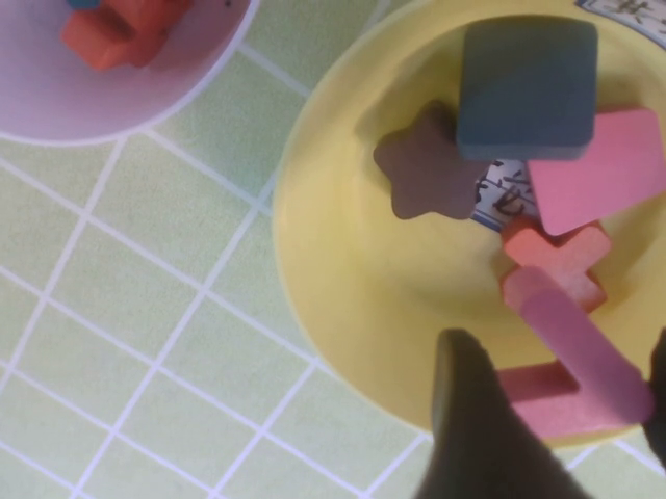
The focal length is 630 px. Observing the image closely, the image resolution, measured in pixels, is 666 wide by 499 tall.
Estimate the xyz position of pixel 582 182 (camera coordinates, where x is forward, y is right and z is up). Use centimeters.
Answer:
(17.2, 7.0, 2.0)

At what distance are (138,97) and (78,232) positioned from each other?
0.072 metres

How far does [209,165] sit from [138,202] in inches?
1.17

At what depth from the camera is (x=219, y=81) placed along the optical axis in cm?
19.6

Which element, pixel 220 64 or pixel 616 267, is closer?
pixel 220 64

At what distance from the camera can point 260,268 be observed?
0.218 m

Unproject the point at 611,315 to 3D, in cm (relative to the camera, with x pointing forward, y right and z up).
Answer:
(18.7, 8.4, -1.7)

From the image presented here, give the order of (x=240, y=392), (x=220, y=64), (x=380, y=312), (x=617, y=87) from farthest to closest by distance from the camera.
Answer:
1. (x=240, y=392)
2. (x=380, y=312)
3. (x=617, y=87)
4. (x=220, y=64)

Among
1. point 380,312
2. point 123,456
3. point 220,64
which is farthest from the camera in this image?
point 123,456

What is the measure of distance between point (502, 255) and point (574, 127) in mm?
51

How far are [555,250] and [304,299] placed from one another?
0.074 meters

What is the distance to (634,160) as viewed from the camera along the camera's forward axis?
169mm

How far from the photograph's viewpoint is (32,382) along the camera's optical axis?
0.256 meters

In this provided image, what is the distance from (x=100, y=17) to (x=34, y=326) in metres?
0.135

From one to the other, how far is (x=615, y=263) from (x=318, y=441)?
124 millimetres

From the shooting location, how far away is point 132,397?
0.250 m

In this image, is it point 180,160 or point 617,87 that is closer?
point 617,87

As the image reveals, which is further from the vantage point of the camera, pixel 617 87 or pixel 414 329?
pixel 414 329

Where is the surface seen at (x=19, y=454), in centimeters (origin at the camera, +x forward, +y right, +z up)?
(27.3, -13.1, -8.6)

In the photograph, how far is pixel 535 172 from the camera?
173 mm

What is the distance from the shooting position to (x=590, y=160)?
0.170 meters

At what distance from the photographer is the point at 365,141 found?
191 mm

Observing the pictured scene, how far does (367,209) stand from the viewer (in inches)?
7.84
